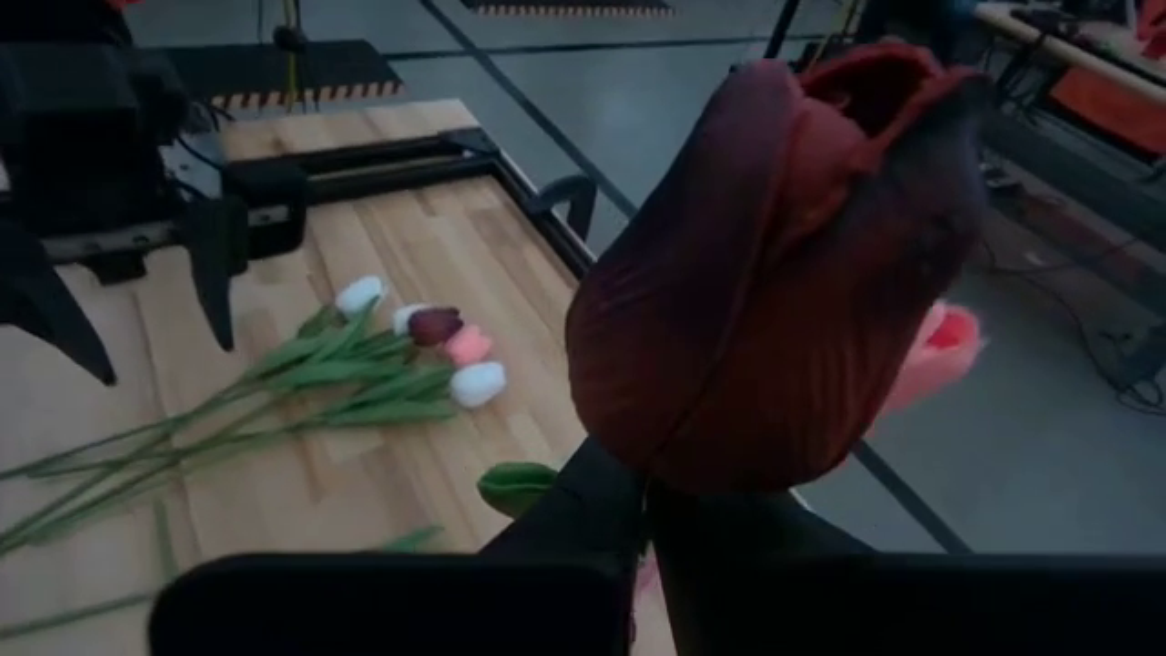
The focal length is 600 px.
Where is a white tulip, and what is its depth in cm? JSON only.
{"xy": [480, 381], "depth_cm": 49.4}
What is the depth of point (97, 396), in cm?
44.0
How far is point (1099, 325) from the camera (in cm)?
226.3
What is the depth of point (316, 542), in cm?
40.6
